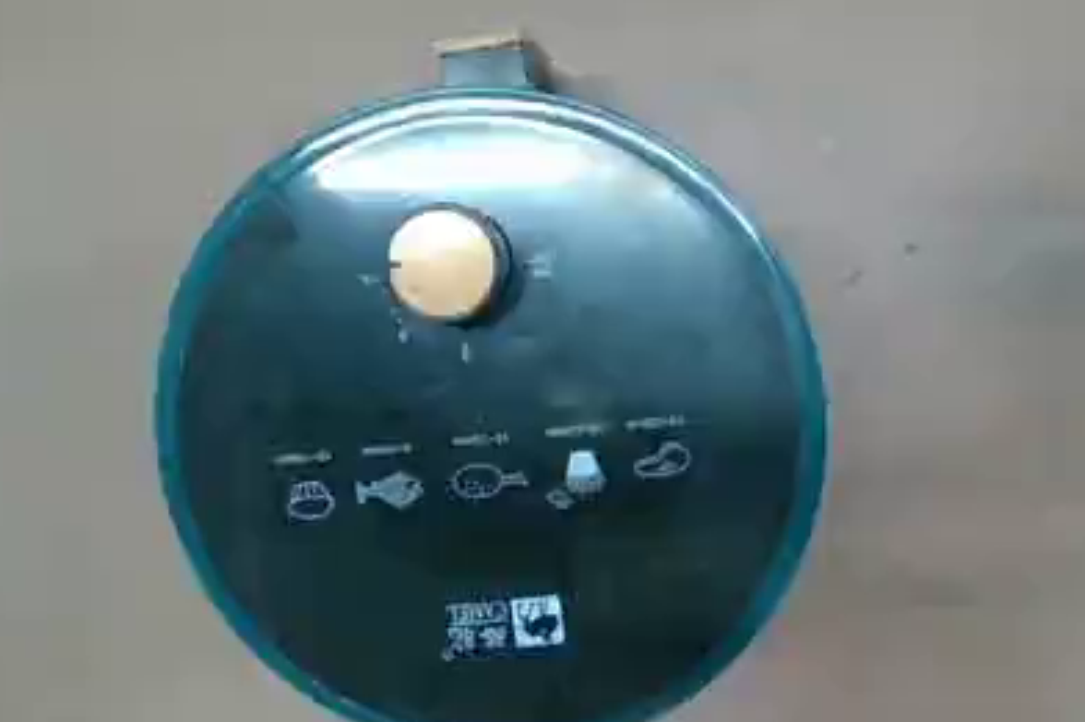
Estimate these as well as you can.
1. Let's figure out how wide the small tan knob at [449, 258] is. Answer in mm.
A gripper closing on the small tan knob at [449, 258] needs an opening of about 32 millimetres.
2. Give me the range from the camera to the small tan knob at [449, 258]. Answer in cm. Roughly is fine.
Relative to the camera, the small tan knob at [449, 258] sits at a depth of 30 centimetres.
